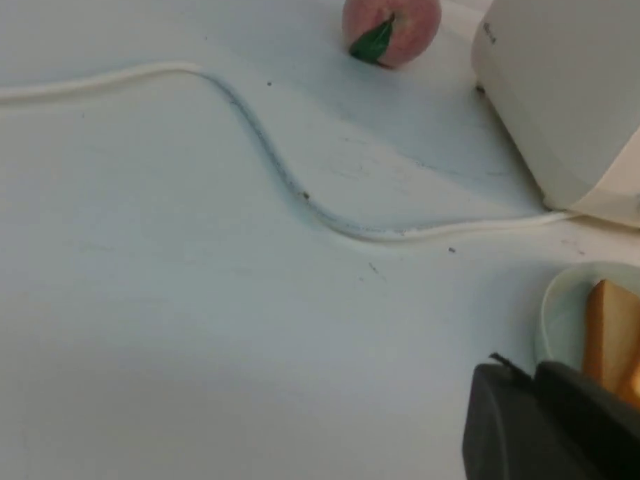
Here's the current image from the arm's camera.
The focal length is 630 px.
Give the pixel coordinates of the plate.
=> (564,311)
